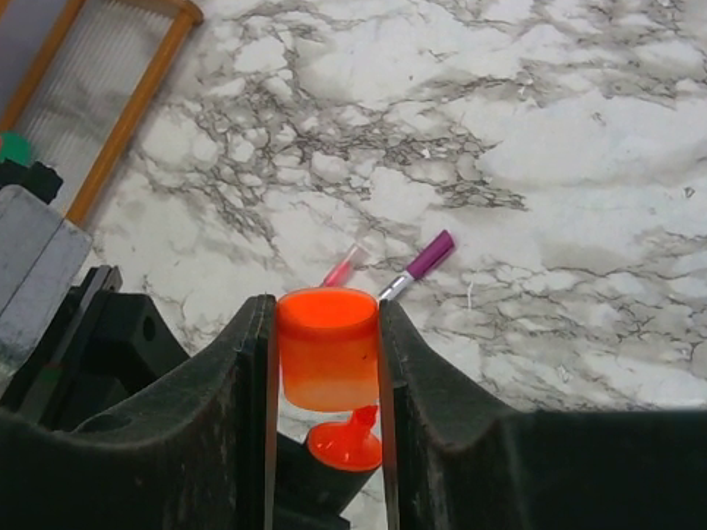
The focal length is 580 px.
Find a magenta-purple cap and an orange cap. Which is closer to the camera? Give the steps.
Magenta-purple cap: pixel (439, 249), depth ≈ 42.0 cm
Orange cap: pixel (325, 324), depth ≈ 13.6 cm
Comparison: 13.6 < 42.0
Answer: orange cap
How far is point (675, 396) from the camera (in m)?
0.349
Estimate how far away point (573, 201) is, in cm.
40.4
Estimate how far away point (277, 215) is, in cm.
49.2
